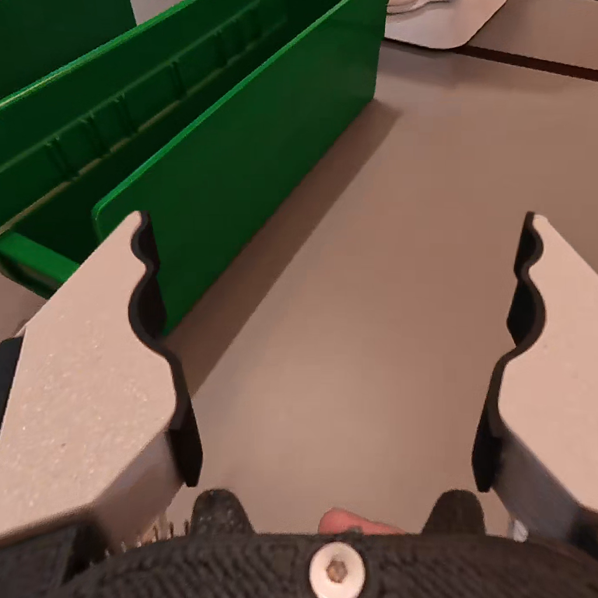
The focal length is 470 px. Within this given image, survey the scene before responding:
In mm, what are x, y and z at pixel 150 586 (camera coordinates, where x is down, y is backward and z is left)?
(29, -54, 15)

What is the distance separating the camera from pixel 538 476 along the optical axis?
0.065 metres

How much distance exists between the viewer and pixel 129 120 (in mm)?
279

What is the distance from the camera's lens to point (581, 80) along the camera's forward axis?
366 millimetres

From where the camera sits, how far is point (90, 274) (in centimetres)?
10.3

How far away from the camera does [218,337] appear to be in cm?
25.9

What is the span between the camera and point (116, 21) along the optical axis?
465 mm

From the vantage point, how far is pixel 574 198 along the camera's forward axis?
29.0cm

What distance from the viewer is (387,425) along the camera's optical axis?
0.221 m

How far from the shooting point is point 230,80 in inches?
13.13
